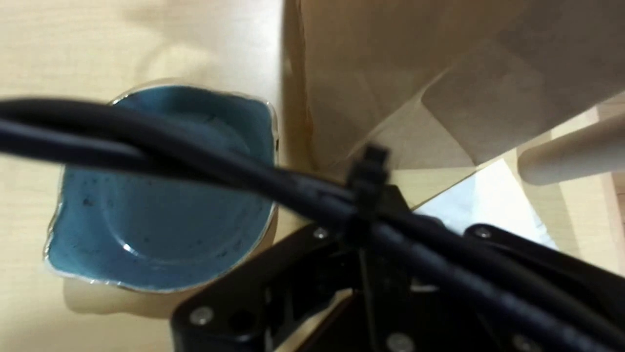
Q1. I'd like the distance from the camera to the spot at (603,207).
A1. 39.0 centimeters

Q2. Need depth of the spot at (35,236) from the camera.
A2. 32.5 centimeters

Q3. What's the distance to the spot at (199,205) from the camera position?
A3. 33.9 centimeters

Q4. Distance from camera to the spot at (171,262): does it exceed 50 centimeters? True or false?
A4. False

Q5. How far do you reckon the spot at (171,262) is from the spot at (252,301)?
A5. 26.4 centimeters

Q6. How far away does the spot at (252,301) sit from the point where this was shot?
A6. 9.0 centimeters

